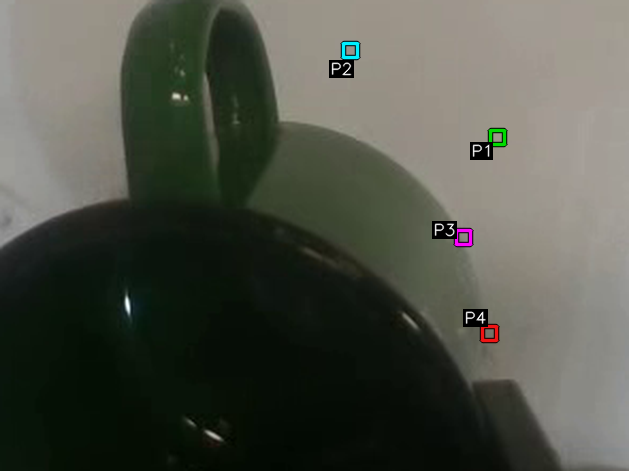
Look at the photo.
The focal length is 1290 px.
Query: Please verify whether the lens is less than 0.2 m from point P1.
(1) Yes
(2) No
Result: 2
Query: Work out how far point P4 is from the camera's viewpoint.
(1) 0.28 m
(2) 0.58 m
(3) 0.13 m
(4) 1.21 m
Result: 1
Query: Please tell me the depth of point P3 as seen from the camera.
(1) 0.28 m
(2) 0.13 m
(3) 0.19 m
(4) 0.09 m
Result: 1
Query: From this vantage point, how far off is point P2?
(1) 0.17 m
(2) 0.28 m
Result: 2
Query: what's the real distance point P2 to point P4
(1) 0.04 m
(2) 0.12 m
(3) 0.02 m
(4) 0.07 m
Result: 4
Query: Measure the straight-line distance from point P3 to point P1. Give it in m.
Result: 0.02 m
